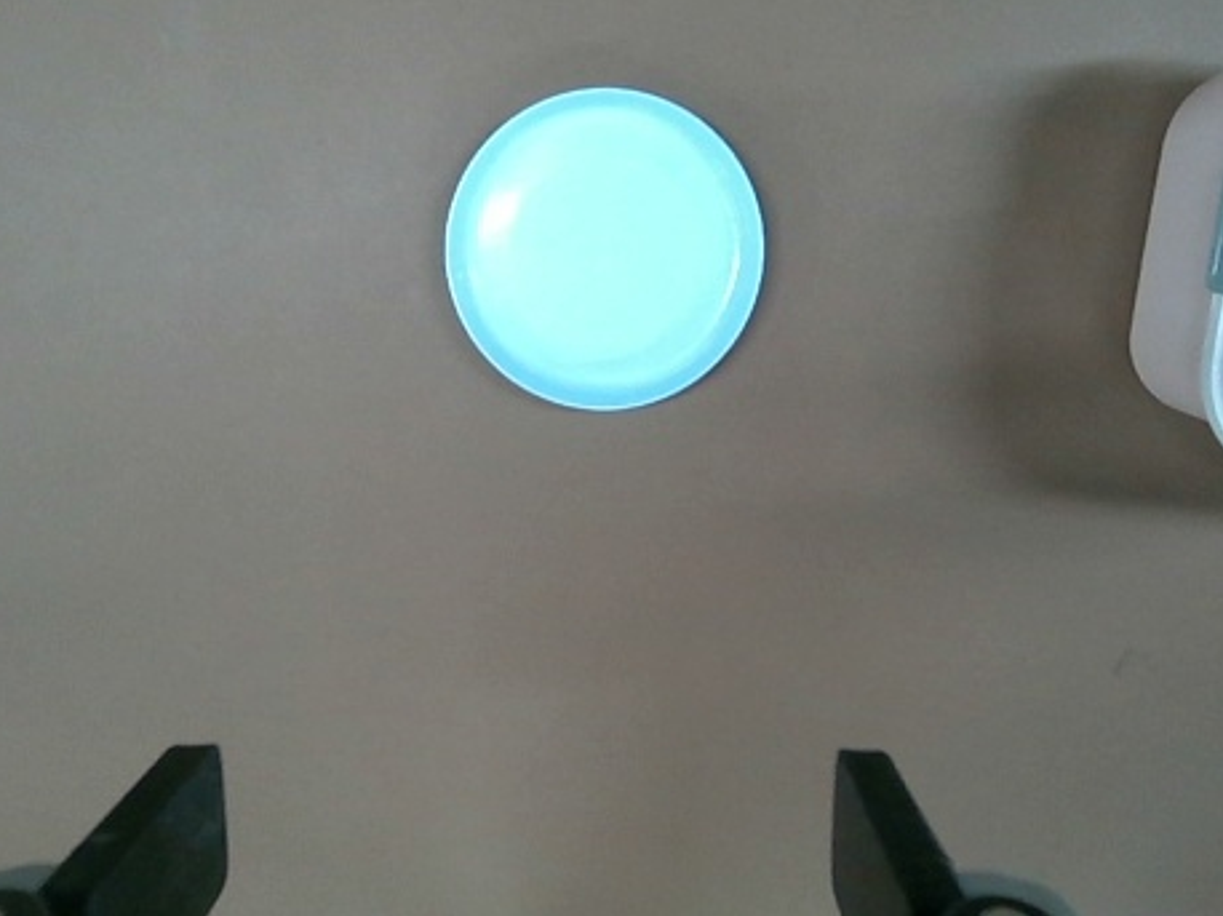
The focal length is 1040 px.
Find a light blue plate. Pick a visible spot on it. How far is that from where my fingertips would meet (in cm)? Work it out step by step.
Where the fingertips would meet: at (528, 808), depth ≈ 16.4 cm
Light blue plate: at (604, 225), depth ≈ 61.1 cm
Forward = object depth - fingertip depth = 61.1 - 16.4 = 44.7 cm
Right of the fingertips ≈ 1.7 cm
Down from the fingertips ≈ -17.5 cm
Straight-line distance = sqrt(forward^2 + right^2 + down^2) = sqrt(44.7^2 + 1.7^2 + (-17.5)^2) = 48.0 cm
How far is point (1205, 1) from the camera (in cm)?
58.9
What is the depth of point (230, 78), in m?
0.615
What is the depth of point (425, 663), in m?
0.664
